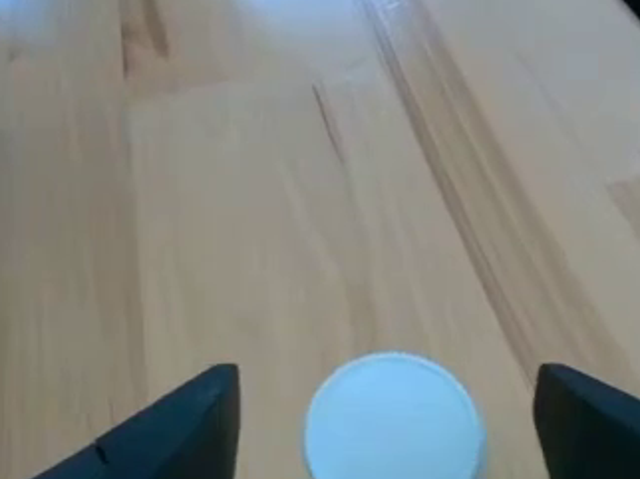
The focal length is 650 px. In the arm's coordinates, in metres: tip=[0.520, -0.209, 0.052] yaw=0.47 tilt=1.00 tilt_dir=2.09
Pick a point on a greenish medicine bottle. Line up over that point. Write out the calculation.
Greenish medicine bottle: at (394, 458)
Spot straight below the gripper: (377, 396)
Error right in the image ≈ 0.003 m
Error up in the image ≈ -0.015 m
Image right, in the arm's axes = (cos(yaw), sin(yaw)) = (cos(0.47), sin(0.47)) = (0.892, 0.453)
Image up, in the arm's axes = (-sin(yaw), cos(yaw)) = (-0.453, 0.892)
Move = error right × image right + error up × image up = 0.003 × (0.892, 0.453) + (-0.015) × (-0.453, 0.892) = (0.009, -0.012) m
Goal = tip + move = (0.520, -0.209) + (0.009, -0.012) = (0.529, -0.221) m
Distance to move = √(0.009² + (-0.012)²) = 0.015 m
Lined up to begin with (within 0.02 m)? 0.015 < 0.02, so yes
